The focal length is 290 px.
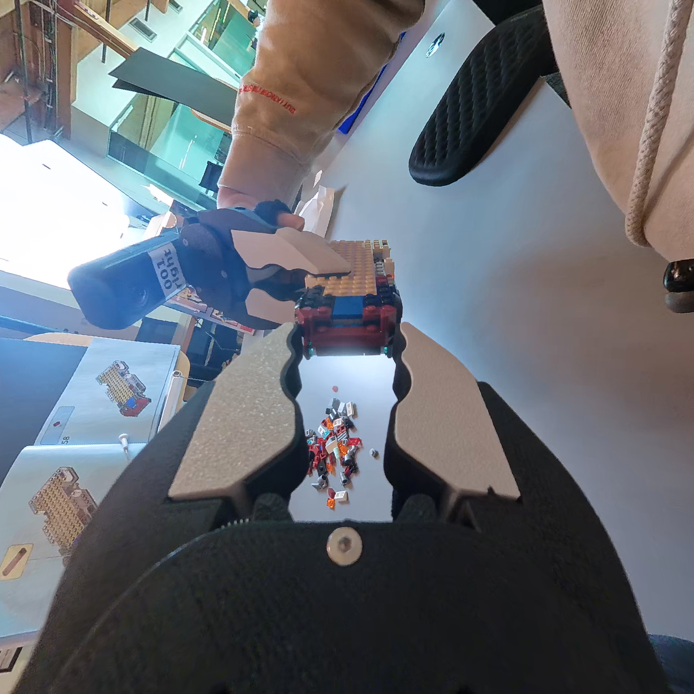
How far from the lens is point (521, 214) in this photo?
25.5 centimetres

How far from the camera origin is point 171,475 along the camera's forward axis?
0.211 ft

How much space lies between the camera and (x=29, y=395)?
393mm

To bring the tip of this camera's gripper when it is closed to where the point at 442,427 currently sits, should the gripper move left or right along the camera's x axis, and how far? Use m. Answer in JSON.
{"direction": "right", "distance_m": 0.026}

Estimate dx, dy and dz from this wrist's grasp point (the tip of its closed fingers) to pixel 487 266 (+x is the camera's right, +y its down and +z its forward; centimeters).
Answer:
(12.8, -6.4, 12.1)

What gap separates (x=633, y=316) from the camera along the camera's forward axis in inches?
6.86

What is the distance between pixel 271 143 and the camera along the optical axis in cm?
26.7

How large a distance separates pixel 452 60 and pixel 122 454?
712 millimetres

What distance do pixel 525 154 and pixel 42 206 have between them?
2.697 ft

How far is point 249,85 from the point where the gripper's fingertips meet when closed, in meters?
0.26

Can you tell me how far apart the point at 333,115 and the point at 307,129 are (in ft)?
0.09

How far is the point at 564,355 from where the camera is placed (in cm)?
19.6

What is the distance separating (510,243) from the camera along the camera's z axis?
25.5 cm

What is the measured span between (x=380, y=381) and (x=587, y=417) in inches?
7.36

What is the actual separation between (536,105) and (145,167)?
6.59 m

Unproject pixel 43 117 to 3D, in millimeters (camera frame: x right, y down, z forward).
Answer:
(-4455, -3363, 4269)

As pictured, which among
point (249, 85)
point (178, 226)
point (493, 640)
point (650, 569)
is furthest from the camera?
point (178, 226)

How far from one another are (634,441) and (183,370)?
22.04 inches

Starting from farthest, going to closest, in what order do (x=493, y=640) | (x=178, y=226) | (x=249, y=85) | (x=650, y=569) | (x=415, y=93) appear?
1. (x=178, y=226)
2. (x=415, y=93)
3. (x=249, y=85)
4. (x=650, y=569)
5. (x=493, y=640)

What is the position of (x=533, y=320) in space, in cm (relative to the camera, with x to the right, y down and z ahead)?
(14.0, -2.0, 21.9)

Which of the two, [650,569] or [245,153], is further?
[245,153]

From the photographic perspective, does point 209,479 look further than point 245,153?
No

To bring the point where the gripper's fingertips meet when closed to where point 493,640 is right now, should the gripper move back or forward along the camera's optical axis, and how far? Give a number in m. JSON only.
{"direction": "back", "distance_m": 0.104}

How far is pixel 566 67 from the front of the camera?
6.42 inches

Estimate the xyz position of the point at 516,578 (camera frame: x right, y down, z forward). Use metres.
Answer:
(0.027, 0.037, 0.046)

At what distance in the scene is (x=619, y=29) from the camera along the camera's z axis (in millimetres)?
131
